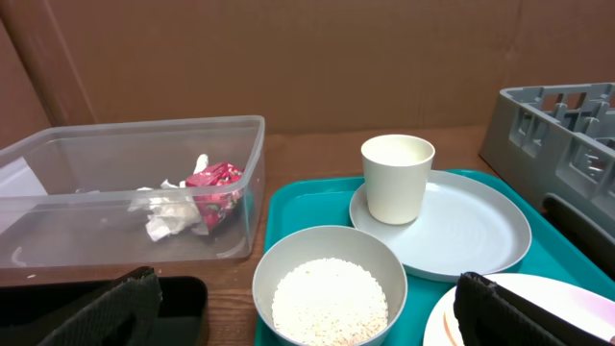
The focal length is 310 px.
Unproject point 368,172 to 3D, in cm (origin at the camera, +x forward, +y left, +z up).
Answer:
(33.2, -6.4, 0.1)

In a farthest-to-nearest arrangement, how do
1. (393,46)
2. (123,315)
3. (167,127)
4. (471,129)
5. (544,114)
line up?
(471,129), (393,46), (167,127), (544,114), (123,315)

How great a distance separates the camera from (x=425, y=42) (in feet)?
1.771

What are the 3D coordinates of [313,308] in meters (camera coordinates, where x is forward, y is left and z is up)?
(0.261, -0.004, -0.113)

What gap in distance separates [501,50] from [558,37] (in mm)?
93

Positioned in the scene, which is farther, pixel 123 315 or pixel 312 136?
pixel 312 136

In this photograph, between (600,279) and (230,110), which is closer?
(600,279)

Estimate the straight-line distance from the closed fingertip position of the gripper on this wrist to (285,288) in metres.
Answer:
0.197

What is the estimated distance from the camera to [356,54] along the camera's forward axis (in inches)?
21.82

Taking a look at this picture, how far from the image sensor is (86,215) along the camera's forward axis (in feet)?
0.957

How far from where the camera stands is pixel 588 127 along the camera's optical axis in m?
0.474

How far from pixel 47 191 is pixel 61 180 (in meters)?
0.024

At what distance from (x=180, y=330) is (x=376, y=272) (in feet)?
0.575

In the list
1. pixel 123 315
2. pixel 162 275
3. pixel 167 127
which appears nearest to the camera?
pixel 123 315

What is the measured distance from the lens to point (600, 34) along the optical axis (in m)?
0.524

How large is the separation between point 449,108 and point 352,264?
0.433 m

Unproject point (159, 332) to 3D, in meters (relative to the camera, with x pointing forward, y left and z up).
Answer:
(0.261, 0.125, -0.134)

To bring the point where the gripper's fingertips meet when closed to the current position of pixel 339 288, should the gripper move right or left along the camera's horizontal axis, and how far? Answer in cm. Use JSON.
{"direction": "right", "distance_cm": 2.9}

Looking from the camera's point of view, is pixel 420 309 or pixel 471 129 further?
pixel 471 129

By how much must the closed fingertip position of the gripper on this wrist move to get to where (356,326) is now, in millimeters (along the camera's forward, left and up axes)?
(149, -38, -86)

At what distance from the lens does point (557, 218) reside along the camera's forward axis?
0.345m

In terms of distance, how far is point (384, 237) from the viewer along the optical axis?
34.1 cm

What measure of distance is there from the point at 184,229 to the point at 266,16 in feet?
1.302

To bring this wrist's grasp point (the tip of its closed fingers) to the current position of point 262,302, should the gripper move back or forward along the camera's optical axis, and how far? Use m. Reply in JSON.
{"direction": "forward", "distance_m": 0.151}

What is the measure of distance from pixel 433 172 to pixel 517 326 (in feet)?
1.223

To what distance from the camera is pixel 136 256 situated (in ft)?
1.068

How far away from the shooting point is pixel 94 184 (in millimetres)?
464
